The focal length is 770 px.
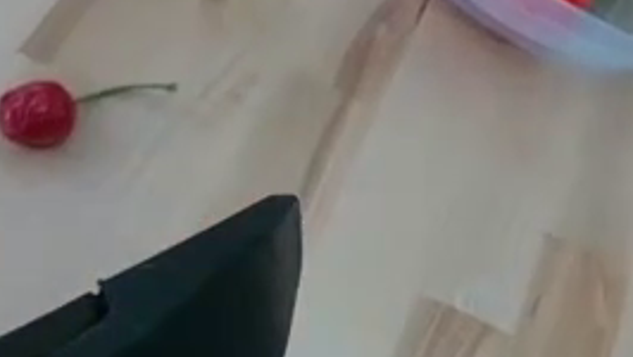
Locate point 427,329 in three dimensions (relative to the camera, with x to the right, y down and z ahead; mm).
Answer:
(43, 57, 299)

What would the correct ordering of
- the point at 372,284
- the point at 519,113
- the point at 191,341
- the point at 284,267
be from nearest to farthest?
the point at 191,341
the point at 284,267
the point at 372,284
the point at 519,113

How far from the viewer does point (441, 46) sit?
34.3 cm

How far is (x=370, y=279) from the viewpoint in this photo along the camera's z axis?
30.2 cm

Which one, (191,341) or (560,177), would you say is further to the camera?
(560,177)

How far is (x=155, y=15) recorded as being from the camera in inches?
12.59

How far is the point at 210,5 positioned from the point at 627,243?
20.6 cm

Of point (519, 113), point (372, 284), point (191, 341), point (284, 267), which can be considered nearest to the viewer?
point (191, 341)

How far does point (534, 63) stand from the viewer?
349 mm

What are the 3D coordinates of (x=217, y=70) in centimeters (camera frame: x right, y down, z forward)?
(-3.8, -4.4, 31.8)

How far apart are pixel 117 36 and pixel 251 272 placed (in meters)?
0.242

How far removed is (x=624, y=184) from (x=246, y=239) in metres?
0.286

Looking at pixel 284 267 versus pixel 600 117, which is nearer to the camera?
pixel 284 267

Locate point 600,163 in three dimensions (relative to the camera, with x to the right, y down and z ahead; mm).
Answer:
(130, -6, 339)

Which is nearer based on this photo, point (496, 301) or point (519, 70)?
point (496, 301)

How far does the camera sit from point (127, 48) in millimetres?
313

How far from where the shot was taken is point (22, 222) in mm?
286

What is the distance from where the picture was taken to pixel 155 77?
1.023 feet

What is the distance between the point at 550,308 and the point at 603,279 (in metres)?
0.029

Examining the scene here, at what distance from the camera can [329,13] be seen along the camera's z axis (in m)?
0.336

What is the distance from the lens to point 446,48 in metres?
0.343
